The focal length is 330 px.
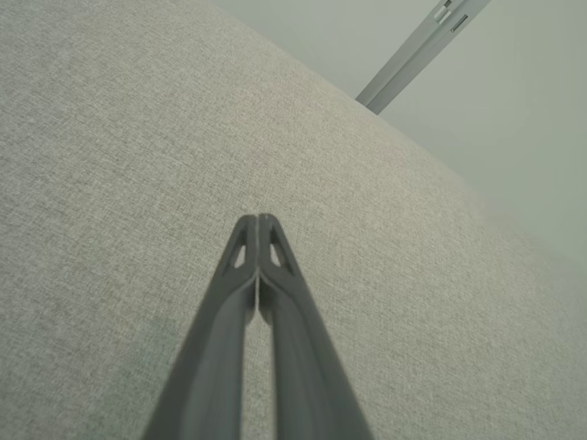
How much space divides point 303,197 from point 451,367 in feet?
0.471

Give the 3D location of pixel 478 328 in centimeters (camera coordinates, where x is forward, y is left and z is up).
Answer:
(26.4, -13.6, -8.0)

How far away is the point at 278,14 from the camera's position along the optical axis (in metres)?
0.640

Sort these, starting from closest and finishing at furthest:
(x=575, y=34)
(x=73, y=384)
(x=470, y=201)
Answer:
(x=73, y=384)
(x=470, y=201)
(x=575, y=34)

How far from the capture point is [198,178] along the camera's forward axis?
188 mm

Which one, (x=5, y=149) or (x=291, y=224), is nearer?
(x=5, y=149)

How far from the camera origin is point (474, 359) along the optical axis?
24.3cm

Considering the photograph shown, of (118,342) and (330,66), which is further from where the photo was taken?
(330,66)

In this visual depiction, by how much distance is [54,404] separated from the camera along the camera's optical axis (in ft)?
0.350

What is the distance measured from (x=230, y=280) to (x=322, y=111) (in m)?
0.286

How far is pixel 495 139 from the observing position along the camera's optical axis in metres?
0.789

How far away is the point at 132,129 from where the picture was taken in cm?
17.9

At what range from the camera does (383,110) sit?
0.775 metres

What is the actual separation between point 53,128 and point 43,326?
99 mm

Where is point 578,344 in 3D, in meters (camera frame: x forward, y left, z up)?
(0.355, -0.278, -0.122)

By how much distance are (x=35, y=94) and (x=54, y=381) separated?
0.144 metres

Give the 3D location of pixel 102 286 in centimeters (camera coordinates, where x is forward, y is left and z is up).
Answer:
(13.1, 8.0, -2.8)

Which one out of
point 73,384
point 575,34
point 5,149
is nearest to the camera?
point 73,384

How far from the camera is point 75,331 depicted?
4.69 inches

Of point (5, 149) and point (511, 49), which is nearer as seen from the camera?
point (5, 149)

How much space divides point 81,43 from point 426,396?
1.003 feet

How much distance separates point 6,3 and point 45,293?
0.199m

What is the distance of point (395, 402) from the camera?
7.42 inches
